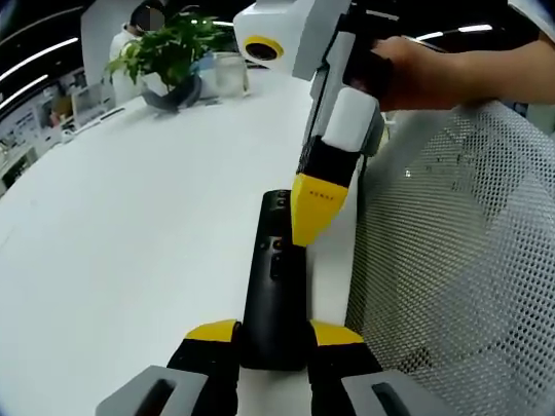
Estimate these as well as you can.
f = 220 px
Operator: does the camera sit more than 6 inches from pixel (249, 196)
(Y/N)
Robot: Y.
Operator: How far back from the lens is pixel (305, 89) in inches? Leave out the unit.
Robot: 25.0
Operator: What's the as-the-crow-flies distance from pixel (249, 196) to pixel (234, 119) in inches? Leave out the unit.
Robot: 10.1
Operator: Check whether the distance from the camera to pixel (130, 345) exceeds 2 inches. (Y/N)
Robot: Y.
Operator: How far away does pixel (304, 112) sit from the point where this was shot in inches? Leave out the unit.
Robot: 17.4
